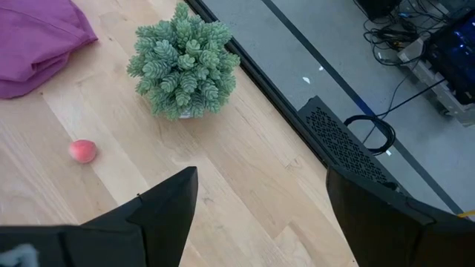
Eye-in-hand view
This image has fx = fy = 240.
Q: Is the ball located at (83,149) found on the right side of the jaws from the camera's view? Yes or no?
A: No.
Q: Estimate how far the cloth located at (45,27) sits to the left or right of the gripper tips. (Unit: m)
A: 0.307 m left.
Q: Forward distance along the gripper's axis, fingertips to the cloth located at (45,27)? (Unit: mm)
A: 304 mm.
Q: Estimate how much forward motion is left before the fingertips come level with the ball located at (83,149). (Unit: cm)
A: 20.6 cm.
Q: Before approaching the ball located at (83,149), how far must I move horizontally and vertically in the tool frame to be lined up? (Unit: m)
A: 0.226 m left / 0.078 m down.
